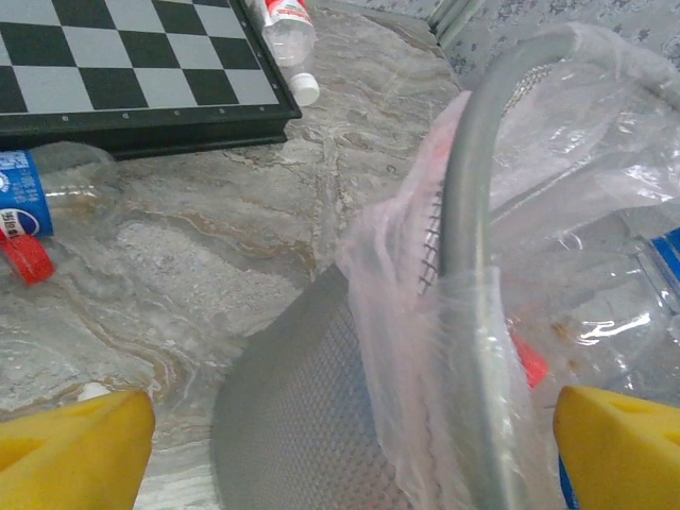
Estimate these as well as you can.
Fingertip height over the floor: 23.9 centimeters.
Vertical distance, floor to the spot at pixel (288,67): 3.1 centimeters.
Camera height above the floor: 32.5 centimeters.
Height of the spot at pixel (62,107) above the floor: 4.1 centimeters.
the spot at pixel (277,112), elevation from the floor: 4.1 centimeters.
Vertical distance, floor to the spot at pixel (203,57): 4.1 centimeters.
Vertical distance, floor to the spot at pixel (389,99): 0.0 centimeters.
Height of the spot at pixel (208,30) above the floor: 4.1 centimeters.
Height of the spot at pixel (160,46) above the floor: 4.1 centimeters.
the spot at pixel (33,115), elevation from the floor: 4.1 centimeters.
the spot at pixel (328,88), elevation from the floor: 0.0 centimeters.
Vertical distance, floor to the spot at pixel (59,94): 4.1 centimeters.
